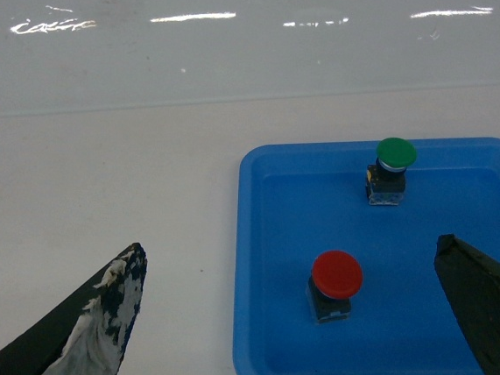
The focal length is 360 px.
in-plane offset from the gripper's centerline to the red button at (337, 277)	right by 4.9 centimeters; down by 12.9 centimeters
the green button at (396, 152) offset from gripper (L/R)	right by 12.3 centimeters
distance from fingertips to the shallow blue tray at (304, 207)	29.7 centimeters
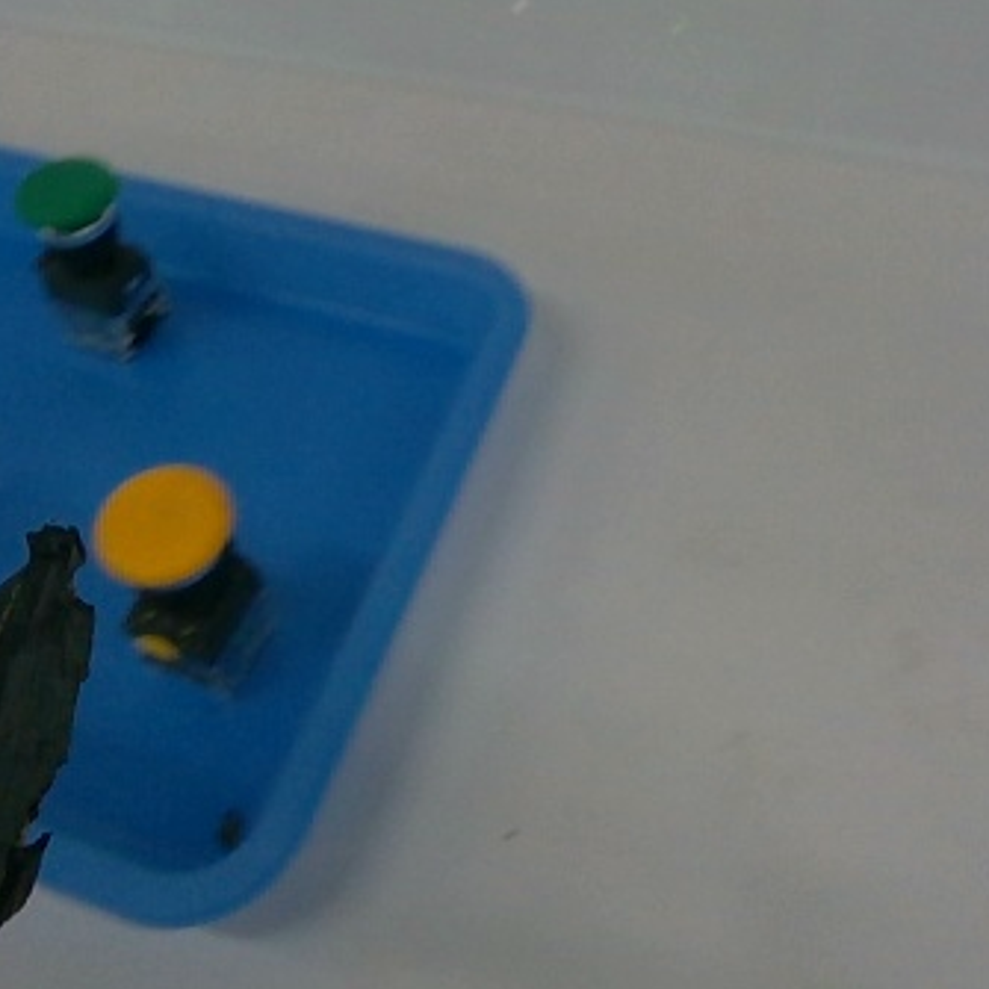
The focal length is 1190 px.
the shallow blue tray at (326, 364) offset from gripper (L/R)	left by 6.3 centimeters
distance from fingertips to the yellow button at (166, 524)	24.2 centimeters
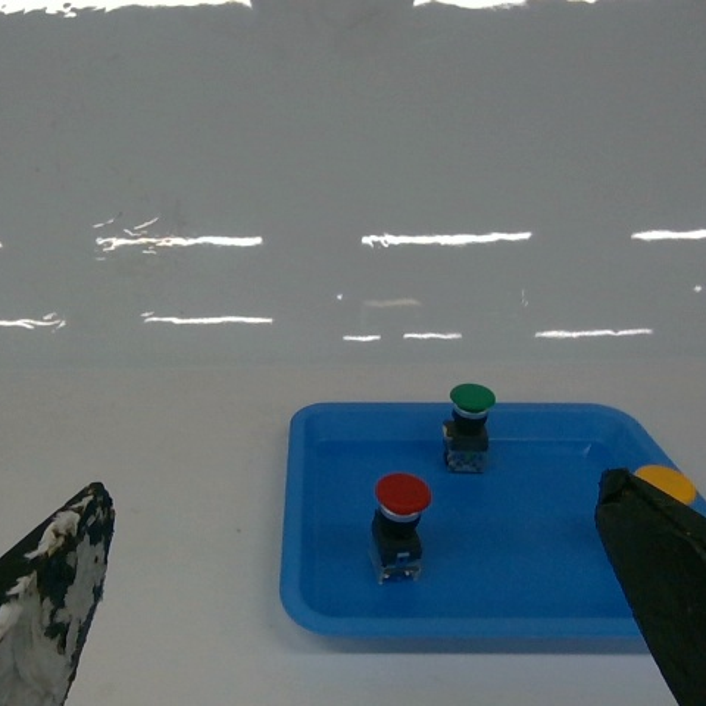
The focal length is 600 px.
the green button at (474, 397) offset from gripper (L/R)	right by 13.5 centimeters
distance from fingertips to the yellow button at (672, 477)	40.0 centimeters
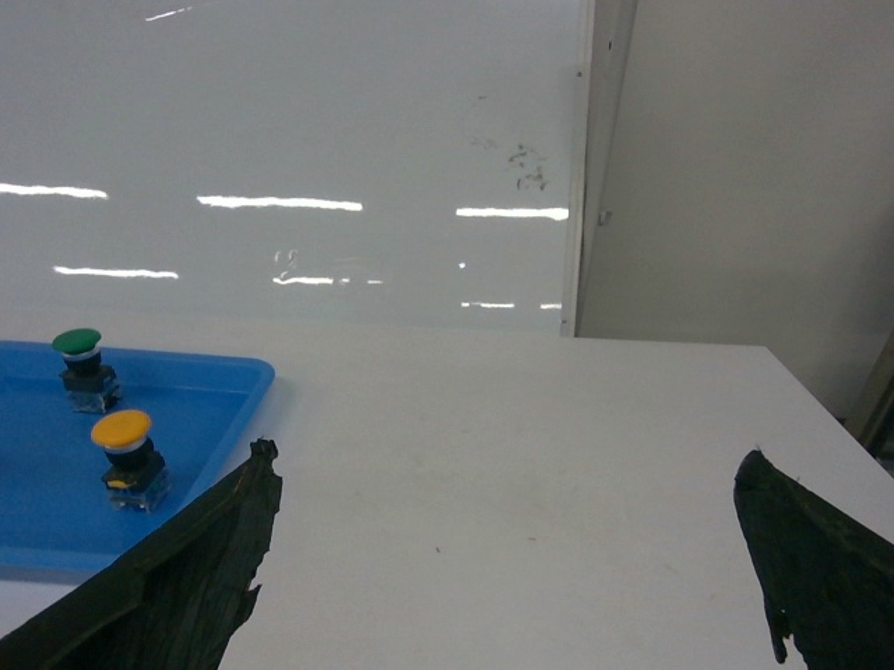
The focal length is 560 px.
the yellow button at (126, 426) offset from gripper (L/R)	left by 24.9 centimeters
